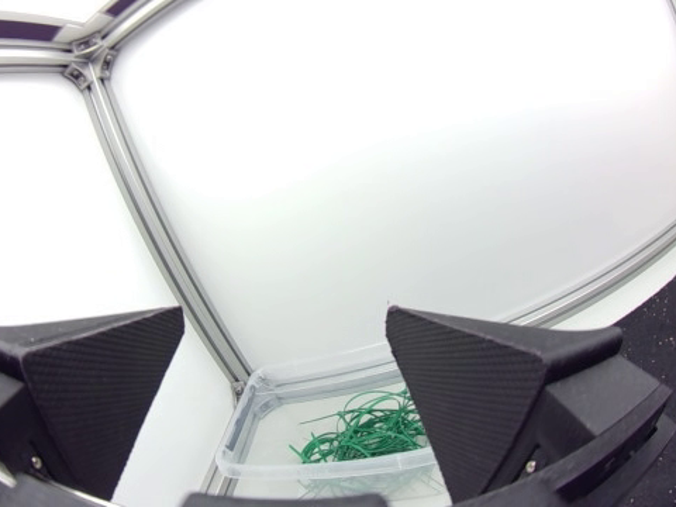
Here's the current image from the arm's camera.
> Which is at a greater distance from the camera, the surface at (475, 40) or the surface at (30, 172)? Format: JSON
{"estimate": "surface at (475, 40)"}
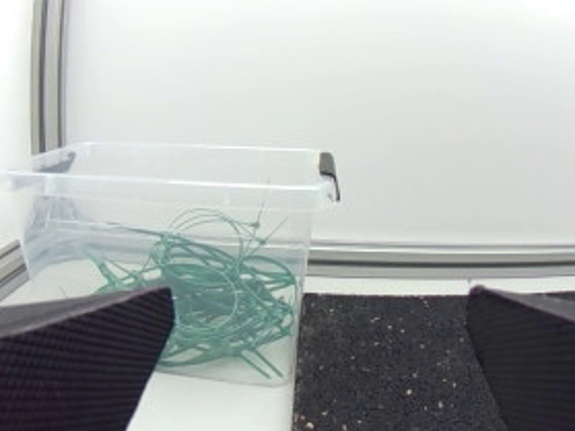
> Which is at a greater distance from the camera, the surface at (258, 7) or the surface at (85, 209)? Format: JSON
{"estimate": "surface at (258, 7)"}
